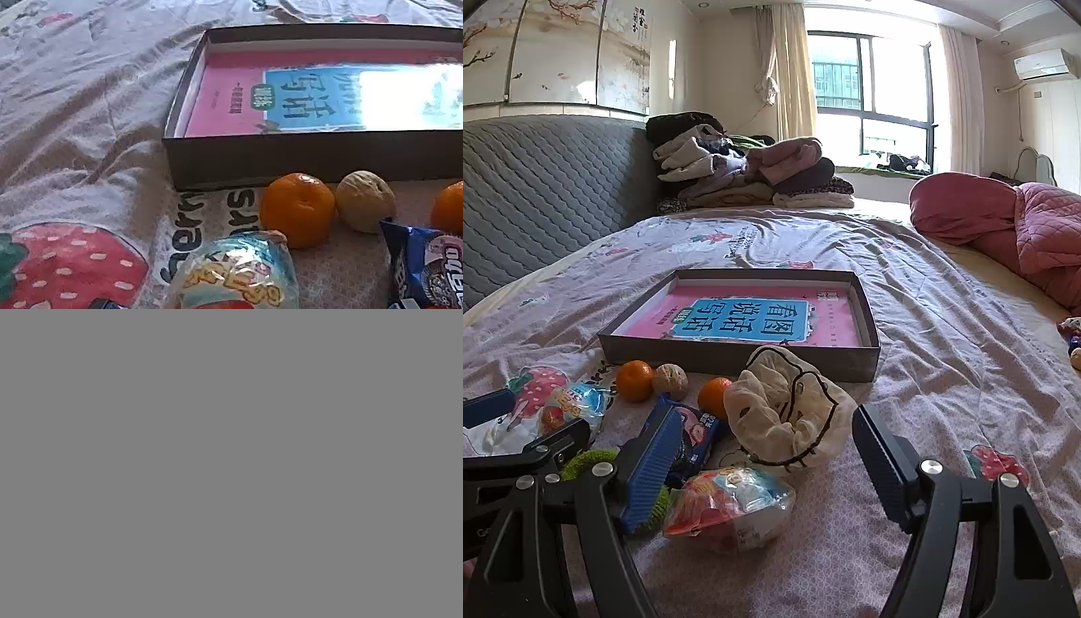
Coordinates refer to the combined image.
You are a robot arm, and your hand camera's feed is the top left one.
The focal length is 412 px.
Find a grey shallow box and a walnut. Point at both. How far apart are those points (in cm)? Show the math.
Grey shallow box: pixel (333, 165), depth ~ 24.6 cm
Walnut: pixel (364, 199), depth ~ 20.2 cm
Offset in the image plane ~ 2.2 cm
Depth offset = 24.6 - 20.2 = 4.4 cm
Distance = sqrt(offset in the image plane**2 + depth offset**2) = sqrt(2.2**2 + 4.4**2) = 4.9 cm
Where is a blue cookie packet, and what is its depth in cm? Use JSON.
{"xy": [453, 284], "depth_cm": 16.1}
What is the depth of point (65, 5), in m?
0.633
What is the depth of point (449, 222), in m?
0.193
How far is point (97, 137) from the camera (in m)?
0.306
